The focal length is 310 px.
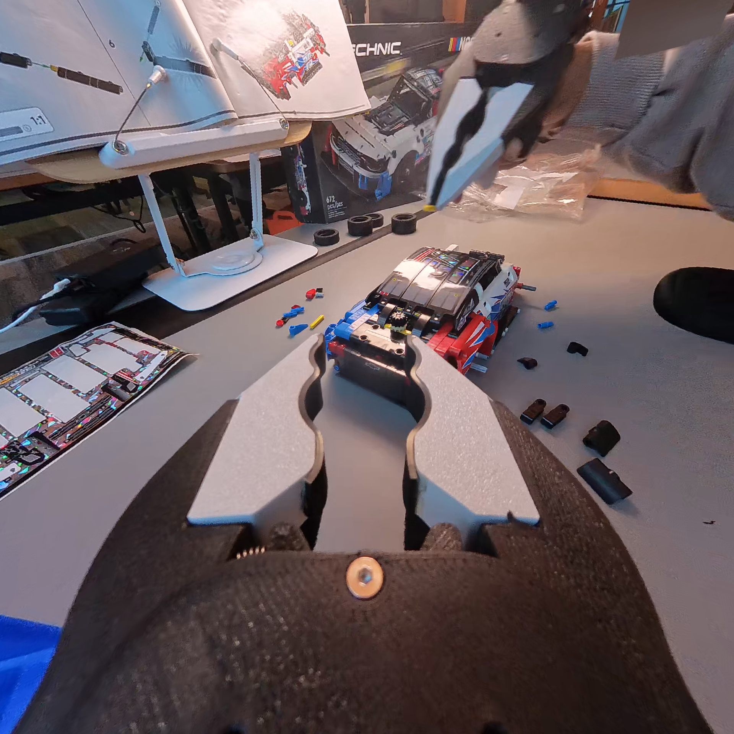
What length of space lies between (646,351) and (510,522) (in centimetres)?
30.9

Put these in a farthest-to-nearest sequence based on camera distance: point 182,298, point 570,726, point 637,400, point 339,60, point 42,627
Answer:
1. point 339,60
2. point 182,298
3. point 637,400
4. point 42,627
5. point 570,726

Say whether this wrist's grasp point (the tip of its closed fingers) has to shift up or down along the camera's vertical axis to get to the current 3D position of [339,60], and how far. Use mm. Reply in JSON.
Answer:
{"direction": "up", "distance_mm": 437}

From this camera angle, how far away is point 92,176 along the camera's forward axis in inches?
11.30

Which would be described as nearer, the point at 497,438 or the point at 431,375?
the point at 497,438

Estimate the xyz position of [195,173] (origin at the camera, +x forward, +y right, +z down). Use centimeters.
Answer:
(156.2, -86.8, -98.1)

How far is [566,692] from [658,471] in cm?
22.0

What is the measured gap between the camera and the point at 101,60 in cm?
27.5

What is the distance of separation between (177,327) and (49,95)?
0.689 ft

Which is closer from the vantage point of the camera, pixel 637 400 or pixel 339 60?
pixel 637 400

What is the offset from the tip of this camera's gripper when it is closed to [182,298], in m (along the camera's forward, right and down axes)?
(0.246, -0.240, -0.075)

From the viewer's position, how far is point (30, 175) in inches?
42.95

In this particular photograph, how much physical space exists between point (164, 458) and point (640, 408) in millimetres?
352

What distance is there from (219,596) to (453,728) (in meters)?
0.036

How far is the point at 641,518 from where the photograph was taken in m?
0.173

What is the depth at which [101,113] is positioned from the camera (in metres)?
0.276

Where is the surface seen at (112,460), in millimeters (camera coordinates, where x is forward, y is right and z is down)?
(224, -185, 68)

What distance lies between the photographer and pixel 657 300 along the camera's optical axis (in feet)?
1.048

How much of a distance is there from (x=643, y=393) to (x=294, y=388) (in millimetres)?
276

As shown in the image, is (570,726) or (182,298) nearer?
(570,726)

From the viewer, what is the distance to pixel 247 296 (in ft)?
1.315

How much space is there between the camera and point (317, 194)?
56.4 cm

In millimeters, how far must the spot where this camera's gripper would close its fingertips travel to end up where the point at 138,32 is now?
388

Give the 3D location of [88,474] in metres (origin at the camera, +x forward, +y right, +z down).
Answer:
(0.217, -0.196, 0.076)

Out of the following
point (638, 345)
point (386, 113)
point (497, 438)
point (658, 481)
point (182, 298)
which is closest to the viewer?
point (497, 438)

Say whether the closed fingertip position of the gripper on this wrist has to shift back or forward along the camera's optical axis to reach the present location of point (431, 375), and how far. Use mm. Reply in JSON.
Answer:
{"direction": "back", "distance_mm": 48}

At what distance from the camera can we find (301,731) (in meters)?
0.037
